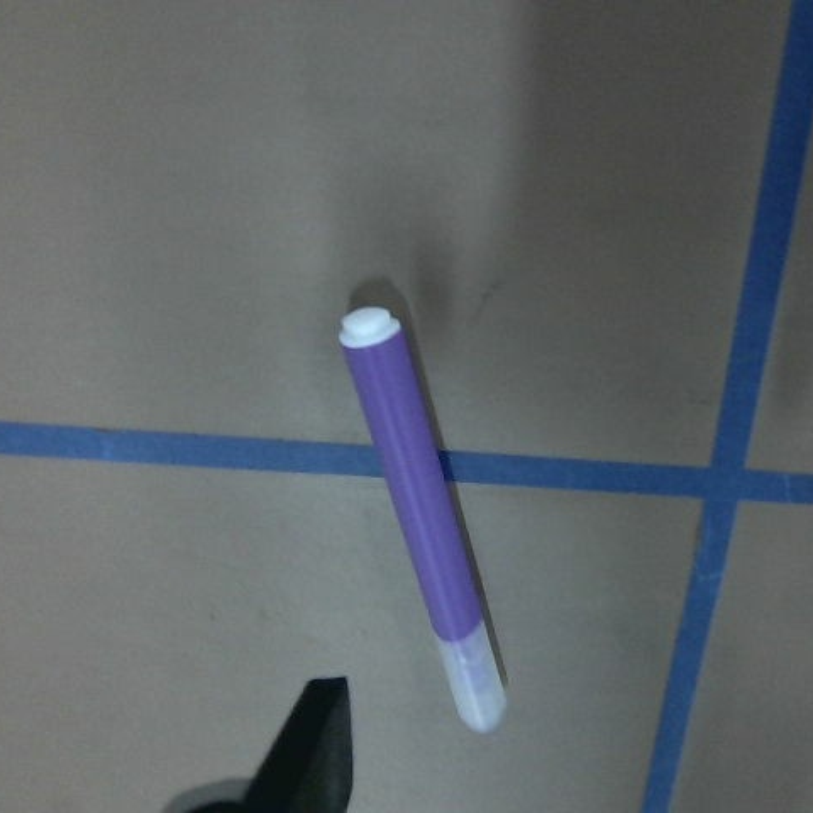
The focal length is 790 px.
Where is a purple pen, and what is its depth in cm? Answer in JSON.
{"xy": [371, 337], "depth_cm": 19.2}
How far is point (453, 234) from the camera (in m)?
0.195
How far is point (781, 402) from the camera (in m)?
0.217
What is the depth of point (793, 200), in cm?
19.5
